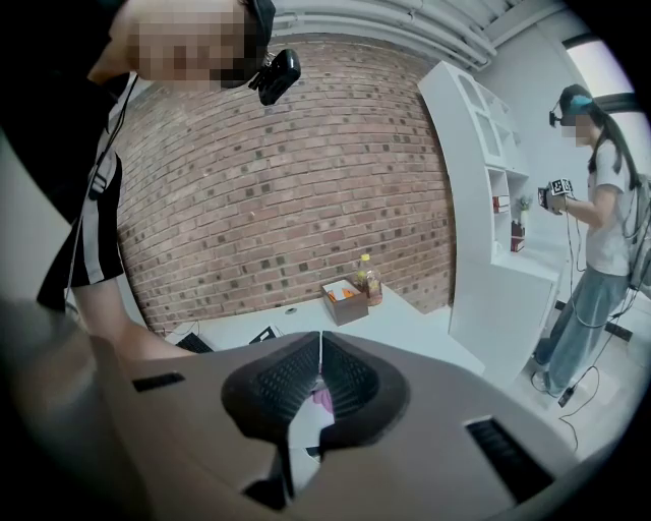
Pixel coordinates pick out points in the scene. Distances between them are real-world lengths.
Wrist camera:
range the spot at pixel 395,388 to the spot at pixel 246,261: 773 millimetres.
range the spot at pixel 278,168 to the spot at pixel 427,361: 796 millimetres.
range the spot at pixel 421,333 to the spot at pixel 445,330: 960 millimetres.
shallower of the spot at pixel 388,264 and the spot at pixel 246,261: The spot at pixel 246,261.
